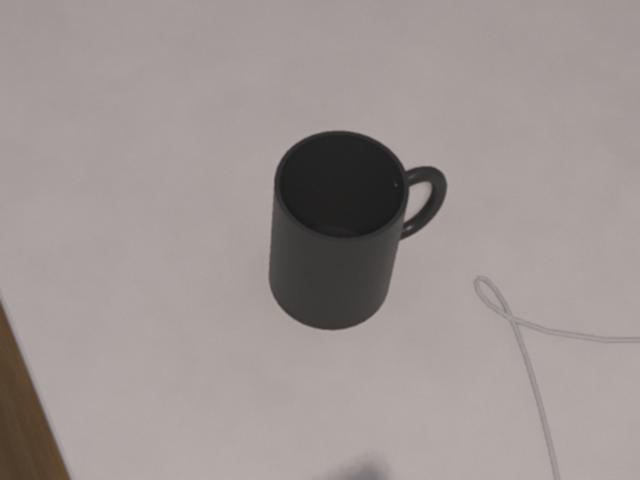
- How far are the mug at column 341, row 205 and the spot at pixel column 401, row 189 from each other? Roughly is fine.
- 8 cm
- Now find how far the spot at pixel column 361, row 125 is from the spot at pixel column 595, row 344. Roughly is fine.
- 22 cm
- Quick sanity check: the spot at pixel column 354, row 276 more than 100 cm out from the camera?
- No
- If I'm looking through this camera, how far away is the mug at column 341, row 205? Roughly is fine.
- 82 cm
- I want to know how far the spot at pixel column 186, row 230 is from the spot at pixel column 354, row 276. Roughly is fine.
- 14 cm
- Where along the depth axis is the spot at pixel column 186, row 230, counting from the camera? Roughly is fine.
- 84 cm
